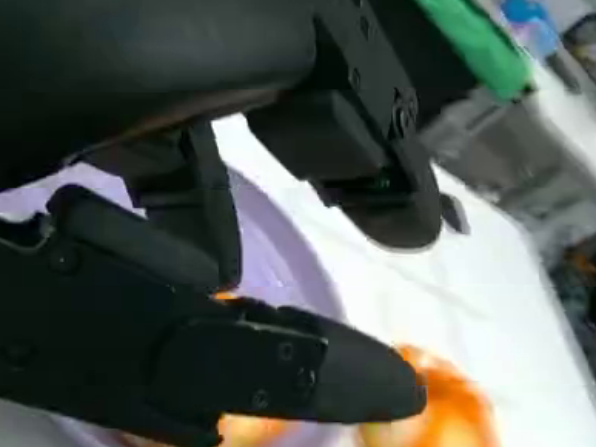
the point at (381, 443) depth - 336mm
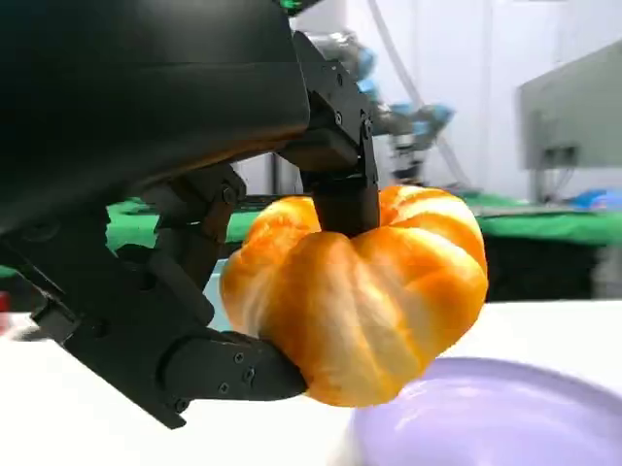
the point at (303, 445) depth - 266mm
